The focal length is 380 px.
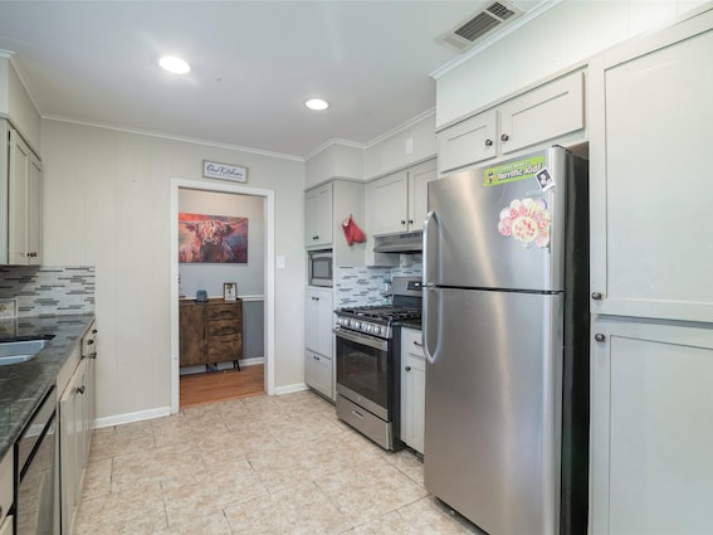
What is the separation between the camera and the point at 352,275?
3707 mm

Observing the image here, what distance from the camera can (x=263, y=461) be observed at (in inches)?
103

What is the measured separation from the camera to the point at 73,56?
221cm

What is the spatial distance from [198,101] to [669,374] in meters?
3.06

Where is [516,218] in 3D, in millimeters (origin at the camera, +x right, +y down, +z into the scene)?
(666, -204, 1570)

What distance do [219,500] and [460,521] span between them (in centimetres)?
133

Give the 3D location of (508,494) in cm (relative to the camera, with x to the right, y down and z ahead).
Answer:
(65, 96, 161)

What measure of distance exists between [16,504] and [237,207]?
4.55m

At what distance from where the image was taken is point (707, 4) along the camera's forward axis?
1157mm

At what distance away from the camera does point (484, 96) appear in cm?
200

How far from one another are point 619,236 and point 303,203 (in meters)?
3.22

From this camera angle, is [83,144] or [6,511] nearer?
[6,511]

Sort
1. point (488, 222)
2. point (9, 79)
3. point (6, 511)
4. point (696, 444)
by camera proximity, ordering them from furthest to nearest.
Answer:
point (9, 79)
point (488, 222)
point (696, 444)
point (6, 511)

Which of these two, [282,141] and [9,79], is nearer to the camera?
[9,79]

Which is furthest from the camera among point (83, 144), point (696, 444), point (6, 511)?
point (83, 144)

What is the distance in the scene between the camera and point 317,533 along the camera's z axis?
74.6 inches

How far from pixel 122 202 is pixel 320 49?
2.26 meters

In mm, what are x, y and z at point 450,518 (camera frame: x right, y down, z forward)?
(492, 1298, 1973)

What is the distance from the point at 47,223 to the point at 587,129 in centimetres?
369

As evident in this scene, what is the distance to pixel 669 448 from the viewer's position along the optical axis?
123cm

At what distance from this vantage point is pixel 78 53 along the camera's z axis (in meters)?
2.19

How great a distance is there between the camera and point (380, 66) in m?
2.25
